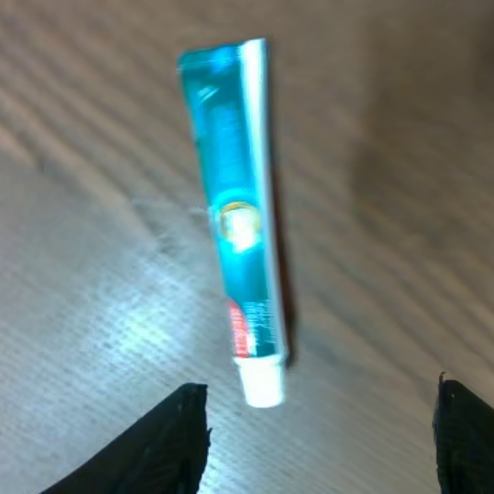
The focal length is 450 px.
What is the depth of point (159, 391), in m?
0.20
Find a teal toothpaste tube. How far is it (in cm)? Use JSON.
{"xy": [222, 70], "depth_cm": 17.0}
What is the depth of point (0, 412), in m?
0.21
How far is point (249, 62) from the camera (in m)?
0.17
